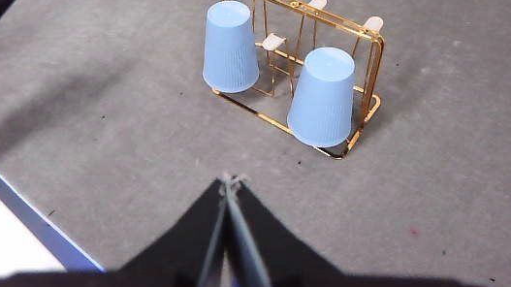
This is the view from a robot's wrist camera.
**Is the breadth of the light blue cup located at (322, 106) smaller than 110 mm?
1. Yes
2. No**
1

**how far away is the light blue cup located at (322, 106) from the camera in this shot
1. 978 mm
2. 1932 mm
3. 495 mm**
3

